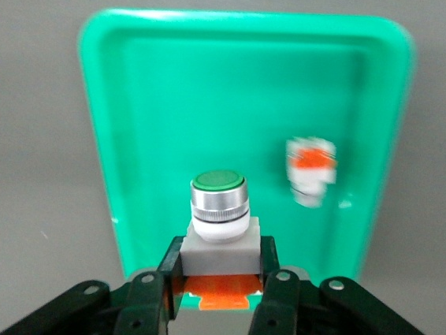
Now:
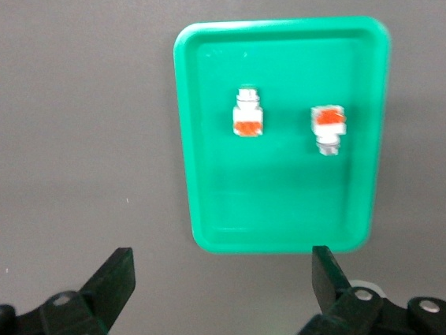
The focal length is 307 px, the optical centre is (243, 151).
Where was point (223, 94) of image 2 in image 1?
[164, 113]
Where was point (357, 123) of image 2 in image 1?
[351, 164]
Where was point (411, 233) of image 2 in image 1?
[406, 294]
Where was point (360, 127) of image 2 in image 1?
[355, 170]
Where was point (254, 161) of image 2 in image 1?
hidden
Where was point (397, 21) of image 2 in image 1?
[428, 23]
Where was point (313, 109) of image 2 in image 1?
[289, 142]
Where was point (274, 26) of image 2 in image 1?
[236, 21]
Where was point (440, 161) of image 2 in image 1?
out of view
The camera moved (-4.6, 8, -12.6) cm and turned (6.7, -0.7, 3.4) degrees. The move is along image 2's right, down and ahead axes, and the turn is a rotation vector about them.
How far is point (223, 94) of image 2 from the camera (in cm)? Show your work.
Match in image 1: (164, 113)
Lens distortion: small
With the camera's turn undone = (164, 113) rotated by (-6.7, 0.7, -3.4) degrees = (167, 154)
Parallax in y = 154 - 94 = 60 px
Pixels from centre = 154 - 151 = 3 px
Depth = (focal length * move down - pixels from centre * move ahead) / parallax = (307 * 8 - 3 * (-12.6)) / 60 = (2456 - (-37.8)) / 60 = 2493.8 / 60 = 41.6 cm
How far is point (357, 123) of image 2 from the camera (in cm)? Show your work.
Match in image 1: (351, 164)
Lens distortion: small
With the camera's turn undone = (351, 164) rotated by (-6.7, 0.7, -3.4) degrees = (358, 194)
Parallax in y = 194 - 123 = 71 px
Pixels from centre = 194 - 151 = 43 px
Depth = (focal length * move down - pixels from centre * move ahead) / parallax = (307 * 8 - 43 * (-12.6)) / 71 = (2456 - (-541.8)) / 71 = 2997.8 / 71 = 42.2 cm
